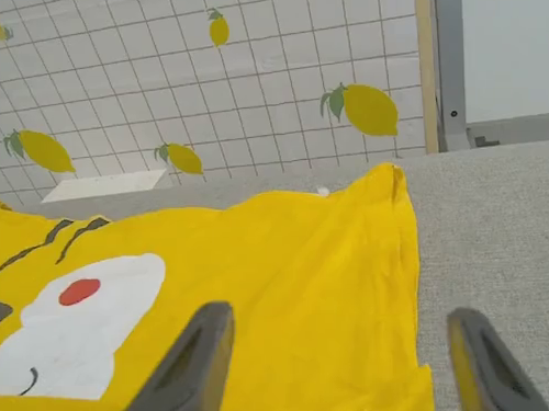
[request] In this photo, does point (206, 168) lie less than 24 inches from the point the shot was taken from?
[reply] No.
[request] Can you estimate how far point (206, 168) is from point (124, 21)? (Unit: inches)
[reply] 10.2 inches.
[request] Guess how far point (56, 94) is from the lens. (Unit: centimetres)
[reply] 96.6 centimetres.
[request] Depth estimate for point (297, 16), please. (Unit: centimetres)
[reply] 81.1 centimetres.
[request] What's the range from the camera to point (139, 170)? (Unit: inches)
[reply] 40.1 inches.
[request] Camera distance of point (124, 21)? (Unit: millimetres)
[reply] 871 millimetres.
